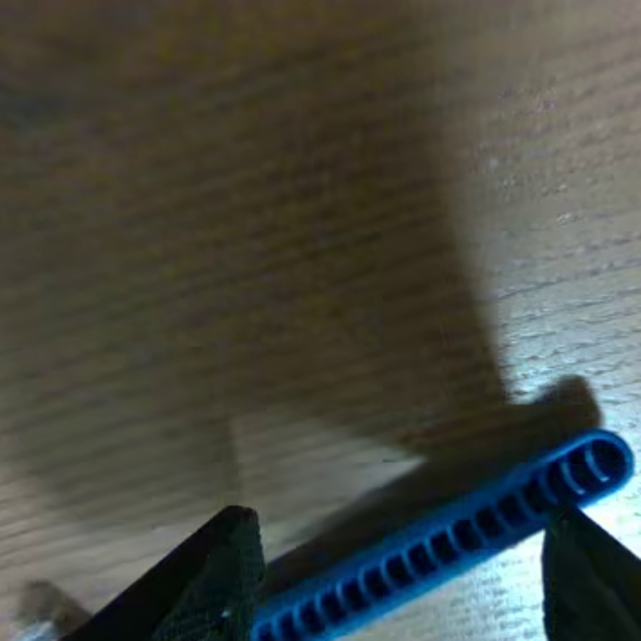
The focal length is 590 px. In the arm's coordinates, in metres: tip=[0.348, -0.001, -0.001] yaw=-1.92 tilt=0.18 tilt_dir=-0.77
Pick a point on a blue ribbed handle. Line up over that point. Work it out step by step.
Blue ribbed handle: at (493, 517)
Spot straight below the gripper: (377, 495)
Error right in the picture ~ 0.021 m
Error up in the picture ~ -0.001 m
Picture right, in the arm's axes = (cos(yaw), sin(yaw)) = (cos(-1.92), sin(-1.92)) = (-0.342, -0.940)
Picture up, in the arm's axes = (-sin(yaw), cos(yaw)) = (0.940, -0.342)
Move = error right * picture right + error up * picture up = 0.021 * (-0.342, -0.940) + (-0.001) * (0.940, -0.342) = (-0.008, -0.019) m
New position = tip + move = (0.348, -0.001) + (-0.008, -0.019) = (0.340, -0.020) m
Length of the move = sqrt((-0.008)**2 + (-0.019)**2) = 0.021 m
Lined up before the move (within 0.02 m)? 0.021 >= 0.02, so no
